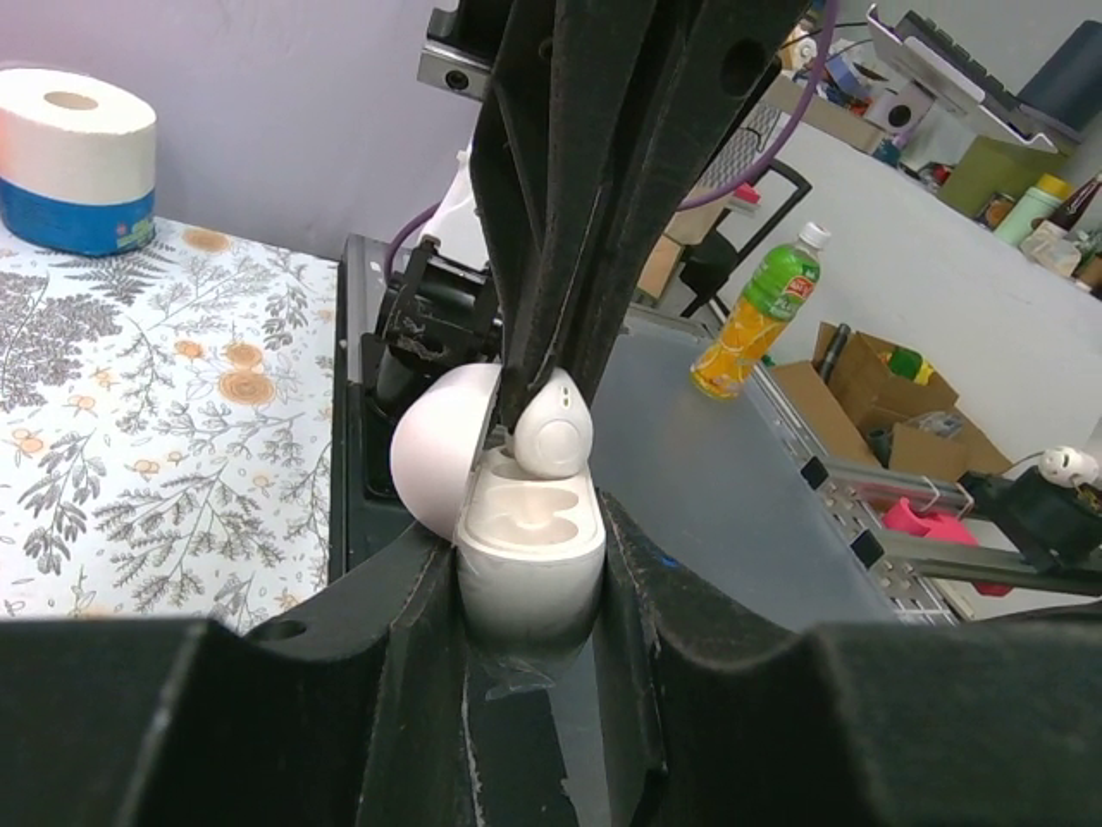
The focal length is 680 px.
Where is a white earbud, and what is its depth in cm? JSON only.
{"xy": [553, 438], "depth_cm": 13.0}
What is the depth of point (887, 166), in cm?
237.8
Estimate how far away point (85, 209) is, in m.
0.52
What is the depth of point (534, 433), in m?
0.13
